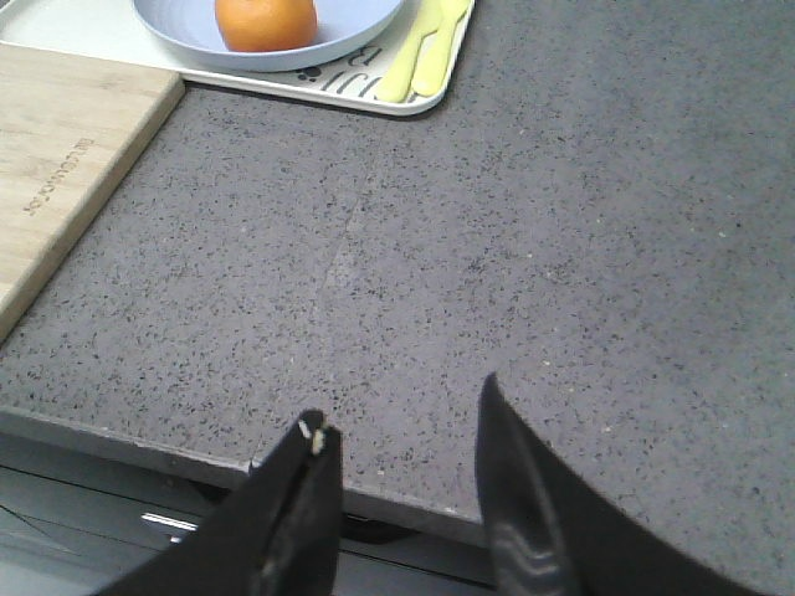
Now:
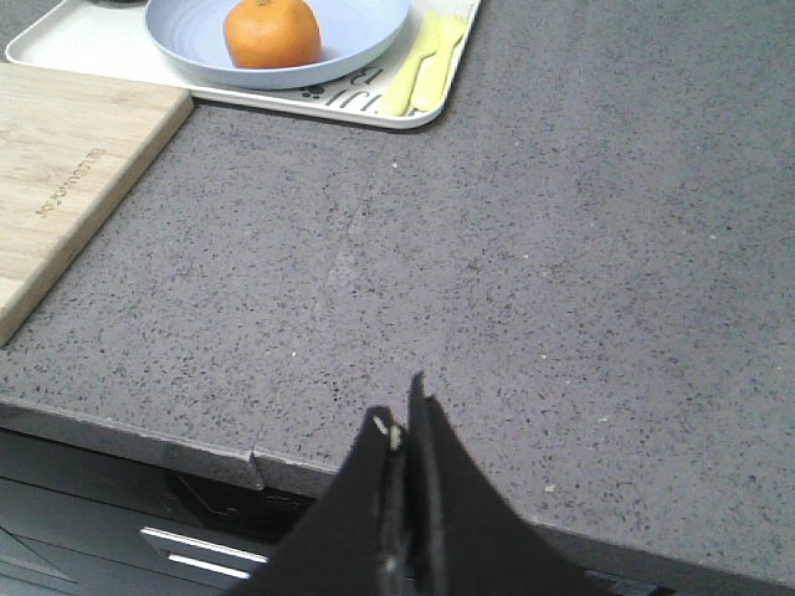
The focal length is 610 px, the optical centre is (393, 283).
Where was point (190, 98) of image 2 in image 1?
[181, 82]
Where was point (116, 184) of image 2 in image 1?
[106, 177]
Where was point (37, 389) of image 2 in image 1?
[31, 396]
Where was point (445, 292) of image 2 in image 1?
[446, 294]
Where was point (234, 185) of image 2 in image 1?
[228, 177]
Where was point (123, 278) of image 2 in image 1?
[116, 279]
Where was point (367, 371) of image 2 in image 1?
[367, 378]
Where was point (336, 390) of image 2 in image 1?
[335, 398]
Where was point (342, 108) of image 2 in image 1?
[339, 93]
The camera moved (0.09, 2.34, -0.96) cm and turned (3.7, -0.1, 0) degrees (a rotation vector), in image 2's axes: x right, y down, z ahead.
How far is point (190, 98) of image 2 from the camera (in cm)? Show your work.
Same point in image 1: (181, 82)
Lens distortion: small
Corrected for the turn = (181, 82) rotated by (-3.7, 0.1, 0) degrees = (186, 125)
Disparity in y = 125 − 98 = 27 px
Pixels from centre = 125 − 283 = -158 px
Depth = (focal length × move down − pixels from centre × move ahead) ÷ disparity = (610 × 2.34 − (-158) × (-0.96)) ÷ 27 = (1427.4 − 151.68) ÷ 27 = 1275.72 ÷ 27 = 47.2 cm
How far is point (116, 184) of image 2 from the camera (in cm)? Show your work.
Same point in image 1: (106, 177)
Lens distortion: small
Corrected for the turn = (106, 177) rotated by (-3.7, 0.1, 0) degrees = (110, 217)
Disparity in y = 217 − 184 = 33 px
Pixels from centre = 217 − 283 = -66 px
Depth = (focal length × move down − pixels from centre × move ahead) ÷ disparity = (610 × 2.34 − (-66) × (-0.96)) ÷ 33 = (1427.4 − 63.36) ÷ 33 = 1364.04 ÷ 33 = 41.3 cm
